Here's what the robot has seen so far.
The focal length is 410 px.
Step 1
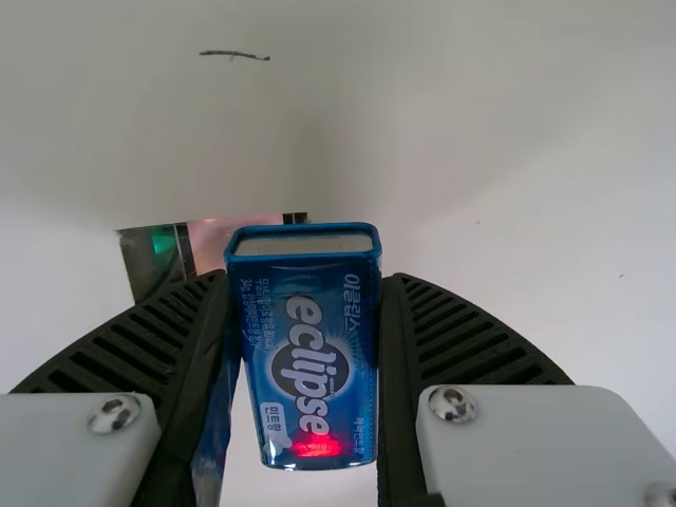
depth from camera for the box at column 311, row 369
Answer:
11.6 centimeters.
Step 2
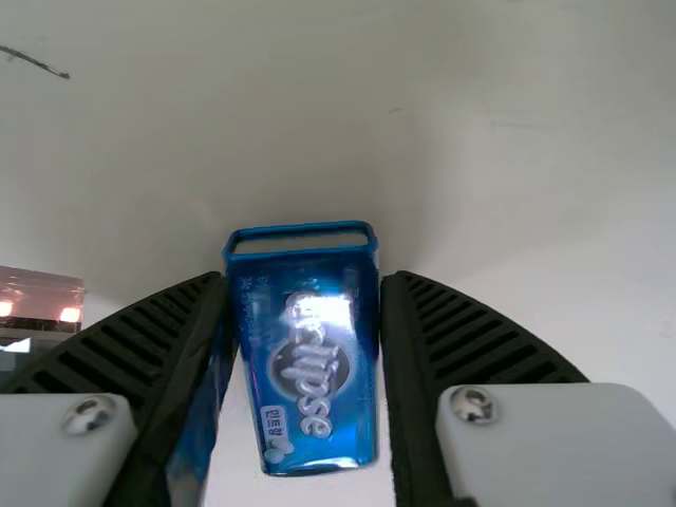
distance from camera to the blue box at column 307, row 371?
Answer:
11.4 centimeters.
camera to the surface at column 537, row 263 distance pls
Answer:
13.5 centimeters.
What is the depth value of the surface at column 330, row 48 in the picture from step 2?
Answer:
10.5 centimeters.
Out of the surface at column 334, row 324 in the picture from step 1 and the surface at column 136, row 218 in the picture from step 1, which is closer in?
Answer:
The surface at column 334, row 324 in the picture from step 1.
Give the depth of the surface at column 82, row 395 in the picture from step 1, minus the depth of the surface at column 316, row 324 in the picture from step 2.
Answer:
-4.2 centimeters.
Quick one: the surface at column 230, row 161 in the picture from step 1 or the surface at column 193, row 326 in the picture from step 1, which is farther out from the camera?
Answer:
The surface at column 230, row 161 in the picture from step 1.
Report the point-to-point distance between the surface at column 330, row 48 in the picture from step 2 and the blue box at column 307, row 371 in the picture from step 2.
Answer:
8.6 centimeters.
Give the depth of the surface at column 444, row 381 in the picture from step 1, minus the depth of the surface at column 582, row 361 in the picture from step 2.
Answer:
-7.2 centimeters.
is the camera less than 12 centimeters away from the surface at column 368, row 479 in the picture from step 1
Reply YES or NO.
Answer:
NO.
